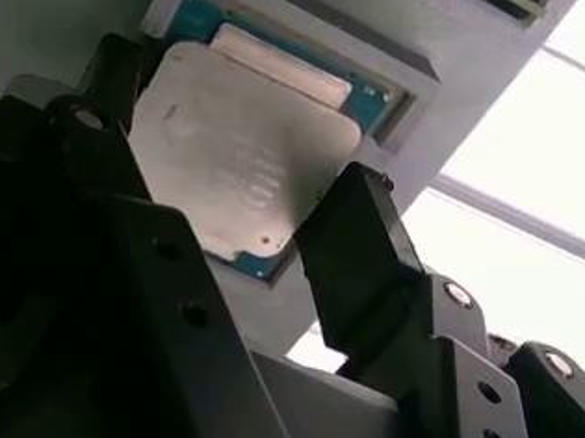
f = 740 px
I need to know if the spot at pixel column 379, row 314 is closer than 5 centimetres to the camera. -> no
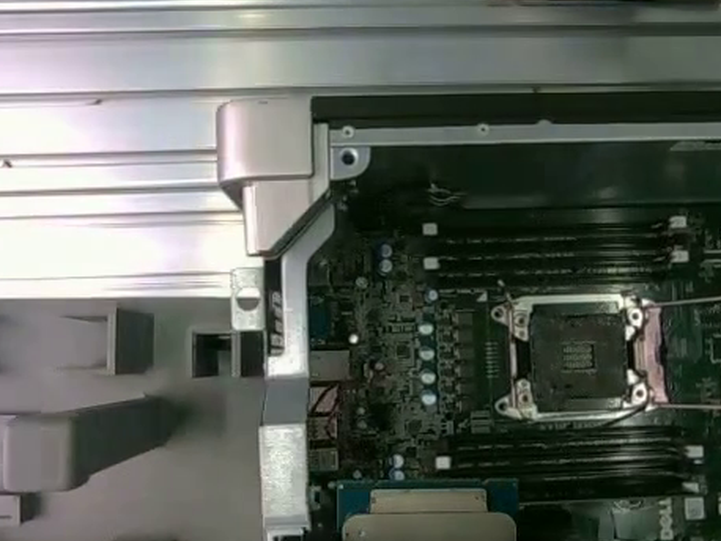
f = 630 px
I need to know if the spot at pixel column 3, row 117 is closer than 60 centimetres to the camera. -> yes
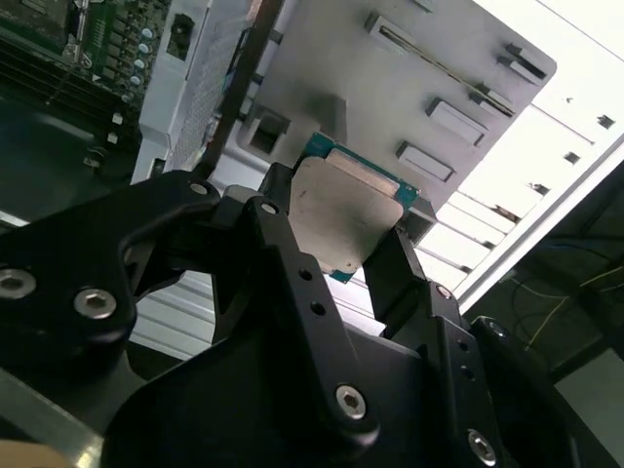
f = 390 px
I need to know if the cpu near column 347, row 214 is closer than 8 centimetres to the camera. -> no
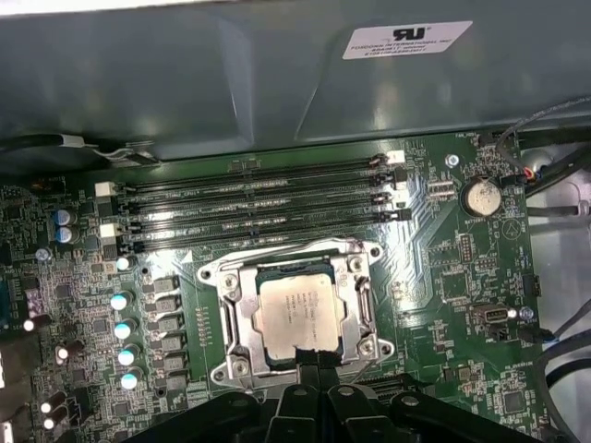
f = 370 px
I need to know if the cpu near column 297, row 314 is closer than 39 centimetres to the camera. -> yes
